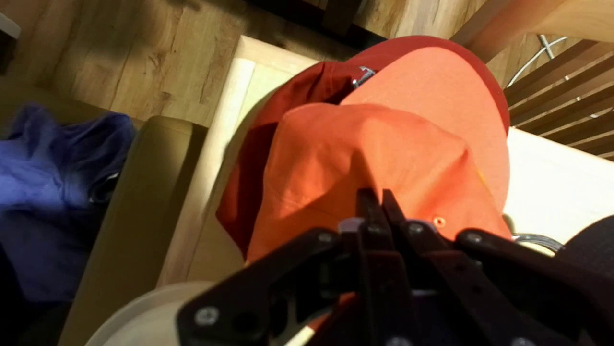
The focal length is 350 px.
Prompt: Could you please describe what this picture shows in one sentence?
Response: A black gripper is positioned over an orange cap and a darker red cap stacked on a light-coloured surface, with a wooden floor visible beyond.

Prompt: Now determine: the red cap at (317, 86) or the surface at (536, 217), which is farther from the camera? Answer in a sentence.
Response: Looking at the red cap at (317, 86) and the surface at (536, 217), the one further back is the surface at (536, 217).

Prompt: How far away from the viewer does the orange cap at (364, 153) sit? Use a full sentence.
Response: The distance from the camera to the orange cap at (364, 153) comes out to 16.3 cm.

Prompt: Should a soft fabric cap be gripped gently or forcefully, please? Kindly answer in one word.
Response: Gently

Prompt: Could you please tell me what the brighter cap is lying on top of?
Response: The darker red cap.

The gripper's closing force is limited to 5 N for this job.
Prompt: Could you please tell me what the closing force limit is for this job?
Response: The closing force limit is 5 N.

